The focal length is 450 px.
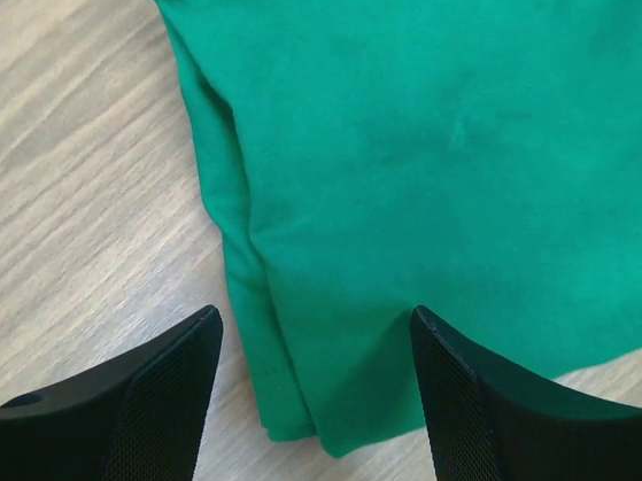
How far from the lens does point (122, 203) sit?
0.18m

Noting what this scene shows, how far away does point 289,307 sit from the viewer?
0.521ft

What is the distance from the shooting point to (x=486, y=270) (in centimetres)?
16.2

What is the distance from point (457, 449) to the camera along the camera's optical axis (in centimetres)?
9.2

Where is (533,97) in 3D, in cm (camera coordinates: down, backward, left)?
(-5.4, -16.8, -8.0)

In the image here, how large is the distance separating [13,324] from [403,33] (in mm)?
185

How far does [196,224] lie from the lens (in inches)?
7.03

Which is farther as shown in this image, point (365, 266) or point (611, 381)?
point (611, 381)

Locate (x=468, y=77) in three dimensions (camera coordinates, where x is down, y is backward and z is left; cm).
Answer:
(-6.0, -16.6, -5.4)

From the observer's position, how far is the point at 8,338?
0.572ft

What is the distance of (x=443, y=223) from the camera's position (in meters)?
0.16

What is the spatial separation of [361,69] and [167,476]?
0.14 m

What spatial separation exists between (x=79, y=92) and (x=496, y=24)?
0.532 feet

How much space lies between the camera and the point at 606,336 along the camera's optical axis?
0.17 meters

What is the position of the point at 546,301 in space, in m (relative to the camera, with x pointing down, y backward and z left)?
(0.022, -0.162, -0.083)

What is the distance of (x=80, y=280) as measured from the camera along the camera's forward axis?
176 mm

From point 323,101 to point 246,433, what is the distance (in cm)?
13.0

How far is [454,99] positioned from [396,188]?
40 mm

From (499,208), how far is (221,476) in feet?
0.49
